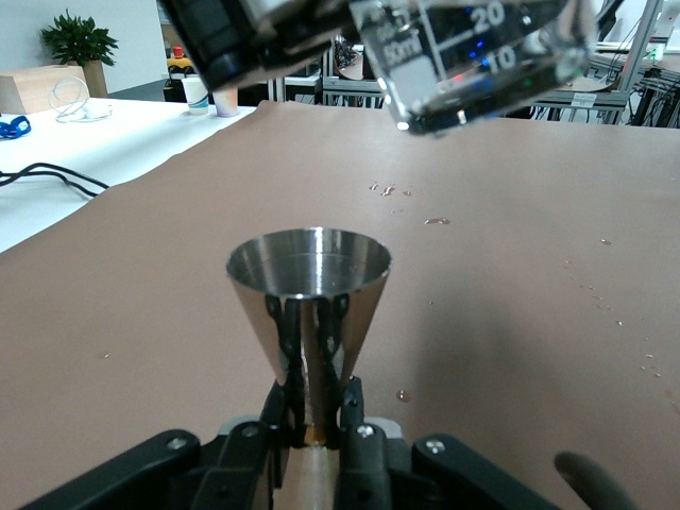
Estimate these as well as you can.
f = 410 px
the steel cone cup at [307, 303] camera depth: 0.102 m
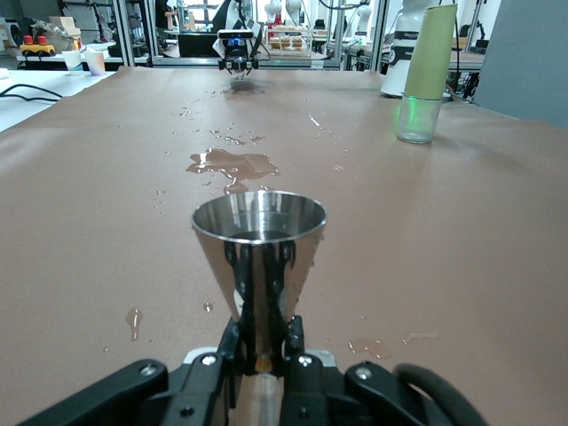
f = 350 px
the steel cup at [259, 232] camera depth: 0.131 m
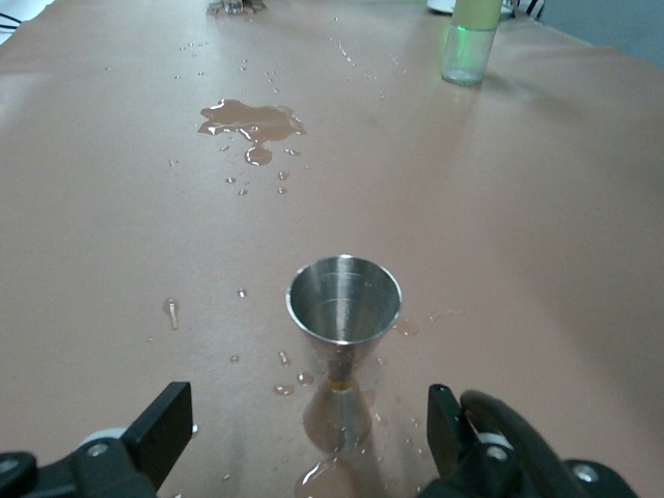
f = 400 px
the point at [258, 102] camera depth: 0.593 m
